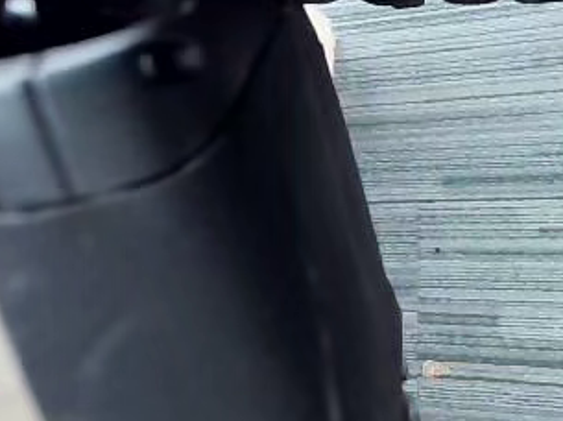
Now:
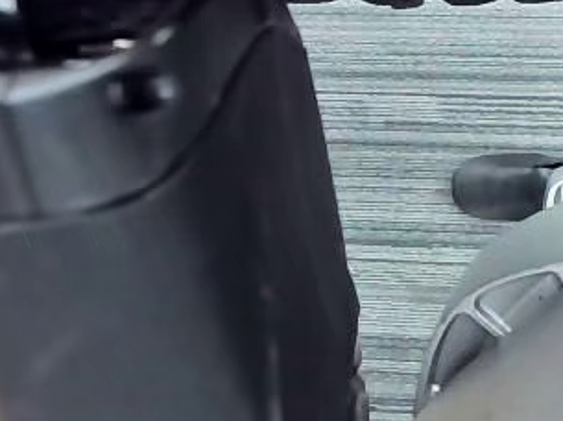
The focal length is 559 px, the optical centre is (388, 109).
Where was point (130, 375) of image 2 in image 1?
moved
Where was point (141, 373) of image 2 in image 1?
moved
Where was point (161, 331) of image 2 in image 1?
moved
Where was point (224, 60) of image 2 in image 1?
on the gripper
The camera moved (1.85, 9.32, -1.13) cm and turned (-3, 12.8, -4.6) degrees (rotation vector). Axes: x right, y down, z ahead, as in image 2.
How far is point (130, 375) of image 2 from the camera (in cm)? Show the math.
In image 1: it moved, so can't triangulate
Depth ≈ 5.3 cm
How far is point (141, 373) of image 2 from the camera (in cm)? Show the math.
In image 1: it moved, so can't triangulate
Depth ≈ 5.3 cm
